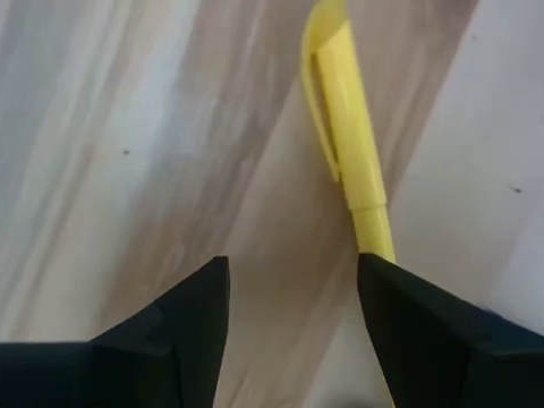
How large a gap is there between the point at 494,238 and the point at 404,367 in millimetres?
66

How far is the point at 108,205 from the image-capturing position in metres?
0.113

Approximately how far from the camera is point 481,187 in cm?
12.1

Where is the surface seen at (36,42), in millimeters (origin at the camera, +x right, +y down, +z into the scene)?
(-72, -49, 109)

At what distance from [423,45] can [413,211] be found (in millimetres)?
52

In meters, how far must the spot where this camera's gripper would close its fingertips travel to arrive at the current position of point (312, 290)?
0.014

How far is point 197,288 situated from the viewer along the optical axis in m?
0.080

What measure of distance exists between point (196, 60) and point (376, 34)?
0.186ft

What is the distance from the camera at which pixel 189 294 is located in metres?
0.077

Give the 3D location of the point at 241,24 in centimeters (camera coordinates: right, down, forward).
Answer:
(-0.9, -5.5, 11.3)

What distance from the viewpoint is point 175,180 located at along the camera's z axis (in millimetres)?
114

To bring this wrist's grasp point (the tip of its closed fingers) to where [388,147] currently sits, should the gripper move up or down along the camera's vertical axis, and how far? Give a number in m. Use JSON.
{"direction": "up", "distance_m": 0.038}

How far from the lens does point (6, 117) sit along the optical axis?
109mm

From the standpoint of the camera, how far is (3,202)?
0.111 metres

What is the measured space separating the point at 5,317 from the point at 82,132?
64 mm

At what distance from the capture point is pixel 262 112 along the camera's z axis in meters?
0.115

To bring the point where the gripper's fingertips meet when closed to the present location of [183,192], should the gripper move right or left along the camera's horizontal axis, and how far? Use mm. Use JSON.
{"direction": "left", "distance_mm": 34}

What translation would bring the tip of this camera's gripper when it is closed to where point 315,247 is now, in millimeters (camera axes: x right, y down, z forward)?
(8, -6, 9)

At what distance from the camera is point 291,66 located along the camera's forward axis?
0.376 ft

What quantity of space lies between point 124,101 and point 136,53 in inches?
0.59

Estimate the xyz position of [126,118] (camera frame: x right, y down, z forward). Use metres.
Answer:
(-0.045, -0.026, 0.112)

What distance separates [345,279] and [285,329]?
0.025 metres
